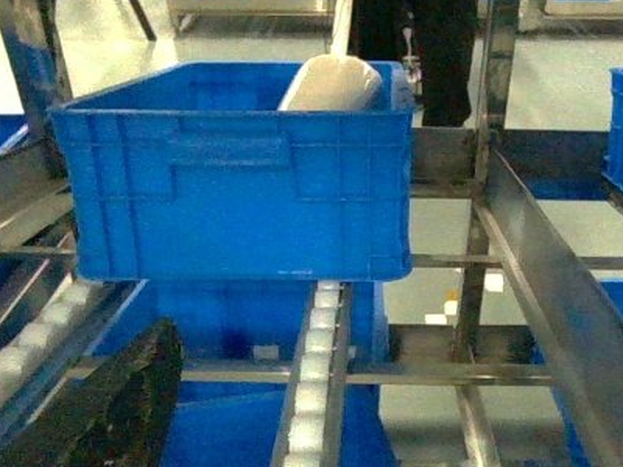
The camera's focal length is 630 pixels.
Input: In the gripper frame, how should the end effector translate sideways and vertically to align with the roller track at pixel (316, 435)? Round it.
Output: Move the gripper 0.05 m left and 0.27 m down.
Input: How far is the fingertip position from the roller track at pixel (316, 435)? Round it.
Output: That's about 0.33 m.
